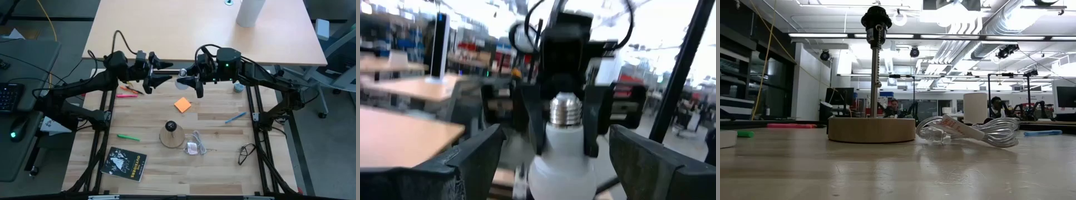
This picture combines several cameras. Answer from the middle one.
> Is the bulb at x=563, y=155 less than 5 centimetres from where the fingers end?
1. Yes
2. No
1
